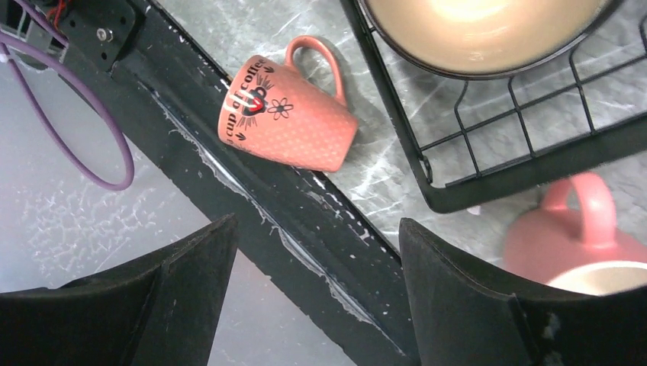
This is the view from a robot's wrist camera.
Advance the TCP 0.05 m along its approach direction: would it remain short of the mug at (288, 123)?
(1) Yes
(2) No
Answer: (1)
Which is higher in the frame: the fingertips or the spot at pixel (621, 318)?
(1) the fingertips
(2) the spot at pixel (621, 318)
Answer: (1)
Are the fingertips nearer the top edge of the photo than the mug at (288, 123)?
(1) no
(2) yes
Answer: (1)
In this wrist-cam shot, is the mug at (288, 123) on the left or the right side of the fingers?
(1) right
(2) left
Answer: (2)
